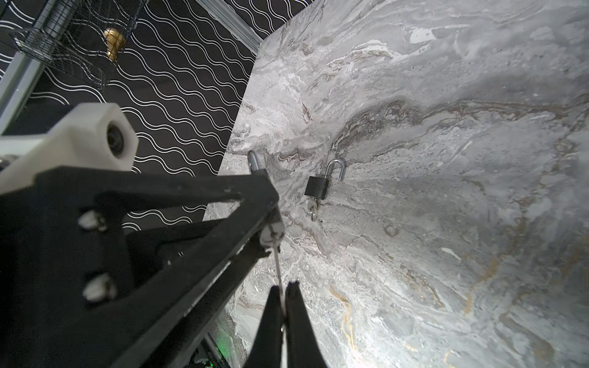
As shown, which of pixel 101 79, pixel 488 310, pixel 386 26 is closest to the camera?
pixel 488 310

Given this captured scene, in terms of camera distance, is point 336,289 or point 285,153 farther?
point 285,153

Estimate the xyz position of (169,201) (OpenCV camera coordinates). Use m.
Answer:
(-0.046, 0.009, 0.083)

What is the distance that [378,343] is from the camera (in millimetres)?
195

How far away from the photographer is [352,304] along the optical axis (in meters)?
0.221

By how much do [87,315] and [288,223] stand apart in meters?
0.282

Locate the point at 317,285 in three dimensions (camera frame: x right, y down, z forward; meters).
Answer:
(0.042, 0.124, 0.257)

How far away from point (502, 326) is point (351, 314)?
0.383 ft

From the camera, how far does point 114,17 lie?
1.520 ft

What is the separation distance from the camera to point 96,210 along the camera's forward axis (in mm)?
67

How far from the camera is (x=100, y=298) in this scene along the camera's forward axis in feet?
0.180

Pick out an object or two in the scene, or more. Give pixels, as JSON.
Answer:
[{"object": "key", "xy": [278, 264]}]

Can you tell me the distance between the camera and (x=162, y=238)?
10.6cm

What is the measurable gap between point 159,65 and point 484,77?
25.05 inches

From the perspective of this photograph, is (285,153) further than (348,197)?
Yes

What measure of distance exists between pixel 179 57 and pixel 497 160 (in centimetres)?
67.2

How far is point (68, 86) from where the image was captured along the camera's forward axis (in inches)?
16.55

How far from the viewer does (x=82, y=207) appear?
65 mm
